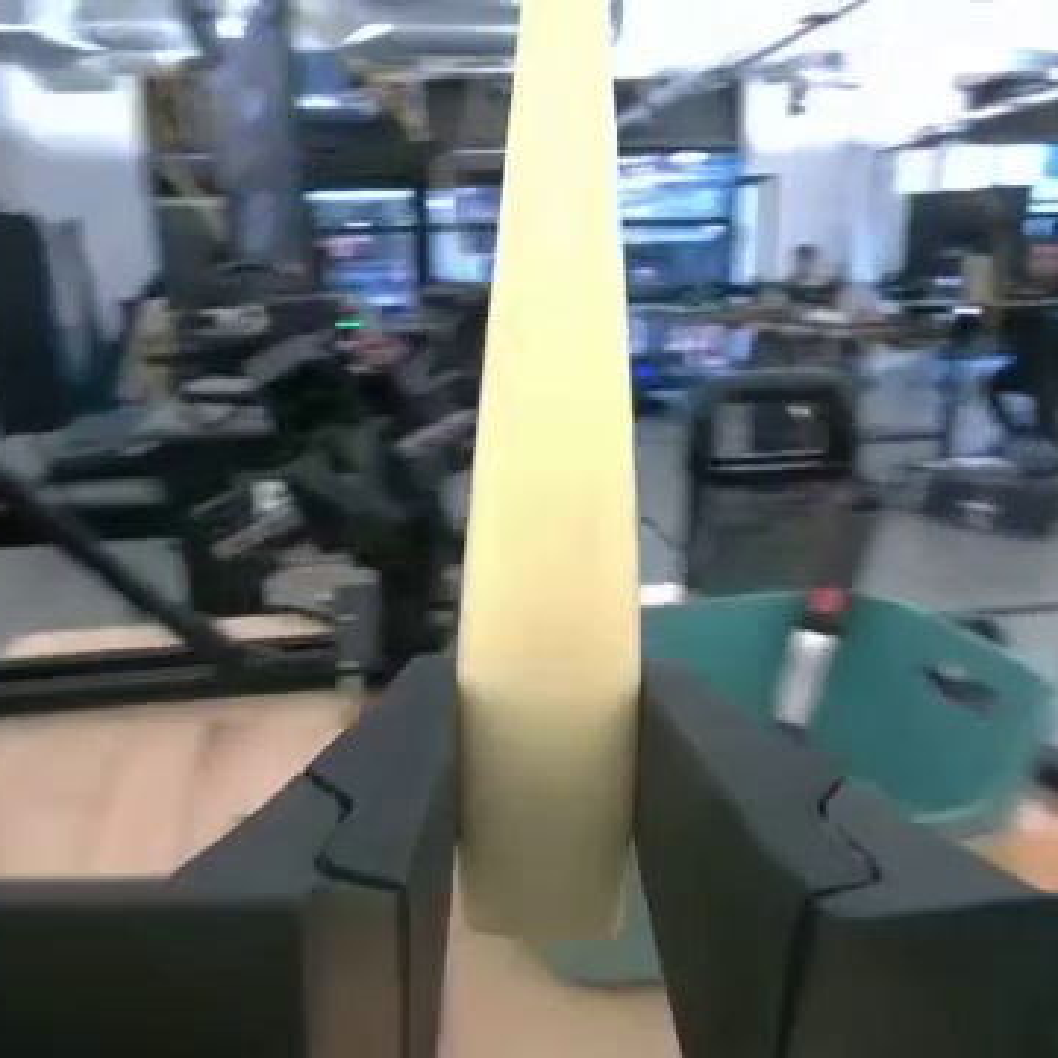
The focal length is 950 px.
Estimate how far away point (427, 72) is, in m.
4.835
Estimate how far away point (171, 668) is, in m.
0.777
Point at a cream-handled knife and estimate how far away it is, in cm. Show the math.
Position in the image: (545, 412)
Endpoints: (474, 471), (633, 471)
Apparent span = 633 - 474 = 159 px
Actual span ≈ 1.6 cm
Distance from the camera = focal length × actual span / apparent span = 950 × 1.6 / 159 = 9.6 cm
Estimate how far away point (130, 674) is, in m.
0.768
